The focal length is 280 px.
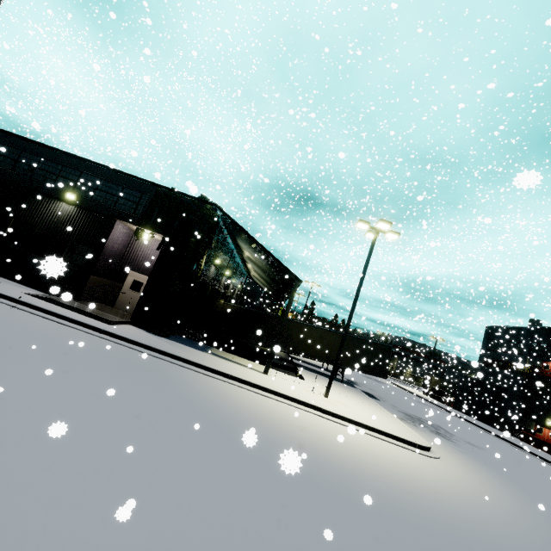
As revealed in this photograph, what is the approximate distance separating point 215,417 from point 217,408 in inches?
29.1

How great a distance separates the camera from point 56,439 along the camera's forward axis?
4484 millimetres

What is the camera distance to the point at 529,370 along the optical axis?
115ft

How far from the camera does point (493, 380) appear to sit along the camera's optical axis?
4362cm

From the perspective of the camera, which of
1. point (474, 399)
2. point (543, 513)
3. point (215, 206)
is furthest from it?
point (474, 399)

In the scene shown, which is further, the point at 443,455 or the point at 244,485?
the point at 443,455

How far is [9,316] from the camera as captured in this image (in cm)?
981

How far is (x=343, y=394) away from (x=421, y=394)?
34.7 meters

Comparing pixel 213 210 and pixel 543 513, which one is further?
pixel 213 210

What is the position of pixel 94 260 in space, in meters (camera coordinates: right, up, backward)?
(-10.11, 0.84, -15.38)

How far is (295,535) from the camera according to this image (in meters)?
4.29

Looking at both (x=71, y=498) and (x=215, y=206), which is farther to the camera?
(x=215, y=206)

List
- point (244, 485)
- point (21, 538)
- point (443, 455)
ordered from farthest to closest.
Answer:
point (443, 455), point (244, 485), point (21, 538)

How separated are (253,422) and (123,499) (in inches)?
191

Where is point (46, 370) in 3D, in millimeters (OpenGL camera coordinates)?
(-5137, -2130, -6168)

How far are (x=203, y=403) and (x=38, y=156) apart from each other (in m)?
18.2

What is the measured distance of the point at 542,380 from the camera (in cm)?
3619

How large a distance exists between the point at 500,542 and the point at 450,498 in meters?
1.57

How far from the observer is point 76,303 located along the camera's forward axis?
14.0 m

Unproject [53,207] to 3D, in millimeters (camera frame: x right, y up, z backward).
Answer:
(-12724, 3928, -15812)

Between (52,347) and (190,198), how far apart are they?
33.8 feet

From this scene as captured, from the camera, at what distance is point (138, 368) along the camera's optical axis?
9219mm

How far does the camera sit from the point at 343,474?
6938mm
